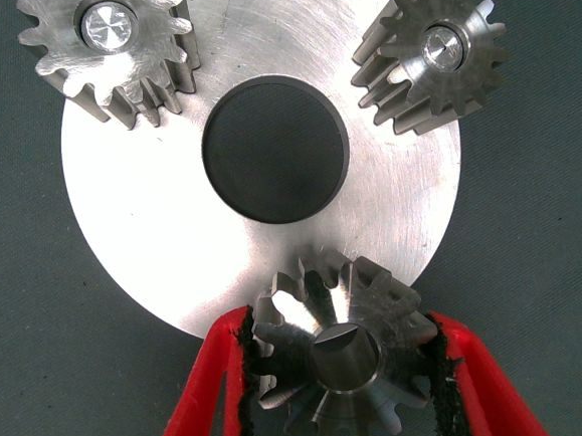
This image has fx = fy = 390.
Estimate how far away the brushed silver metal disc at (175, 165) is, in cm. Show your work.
Actual size ≈ 10.2 cm
Opposite edges: (68, 193), (373, 115)
Size in the image = √((373 - 68)² + (193 - 115)²) = 315 px
Depth = focal length · actual size / size in the image = 390 · 10.2 / 315 = 12.6 cm
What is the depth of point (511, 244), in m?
0.154
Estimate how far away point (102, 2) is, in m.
0.098
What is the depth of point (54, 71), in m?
0.095
